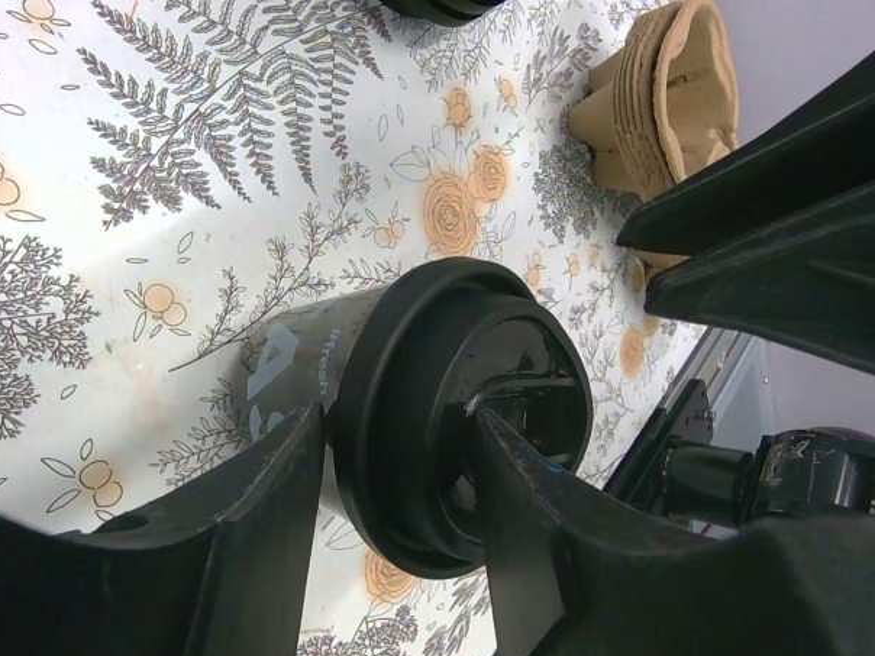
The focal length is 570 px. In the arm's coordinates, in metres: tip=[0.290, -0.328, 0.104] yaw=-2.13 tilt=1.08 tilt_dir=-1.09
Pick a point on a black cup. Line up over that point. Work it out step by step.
Black cup: at (403, 358)
Going straight down, the gripper lands at: (269, 402)
Gap right in the picture ~ -0.008 m, after correcting for the viewing angle (in raw pixels, the point is right of the landing spot)
Gap up in the picture ~ 0.017 m
Picture right, in the arm's axes = (cos(yaw), sin(yaw)) = (cos(-2.13), sin(-2.13)) = (-0.531, -0.848)
Picture up, in the arm's axes = (-sin(yaw), cos(yaw)) = (0.848, -0.531)
Move = gap right * picture right + gap up * picture up = -0.008 * (-0.531, -0.848) + 0.017 * (0.848, -0.531) = (0.019, -0.002) m
New position = tip + move = (0.290, -0.328) + (0.019, -0.002) = (0.309, -0.330) m
Distance to move = sqrt(0.019**2 + (-0.002)**2) = 0.019 m
Already lined up (within 0.02 m)? 0.019 < 0.02, so yes
